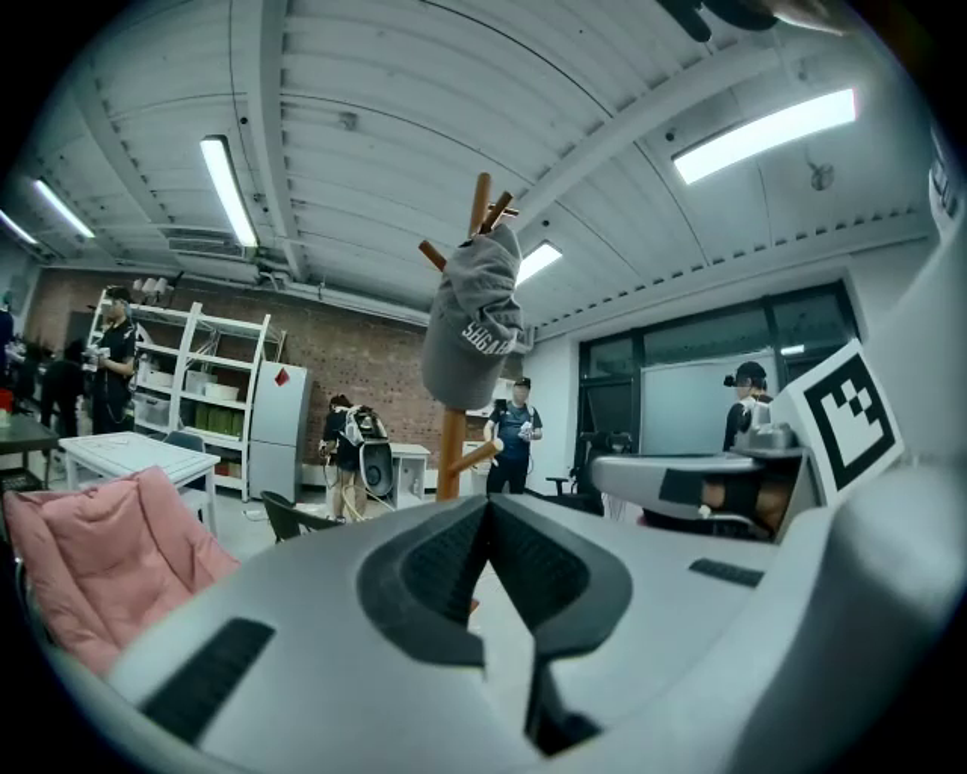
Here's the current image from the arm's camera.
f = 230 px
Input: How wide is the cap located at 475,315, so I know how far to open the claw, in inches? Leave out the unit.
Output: 5
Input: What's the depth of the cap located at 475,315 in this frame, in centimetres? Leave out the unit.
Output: 24
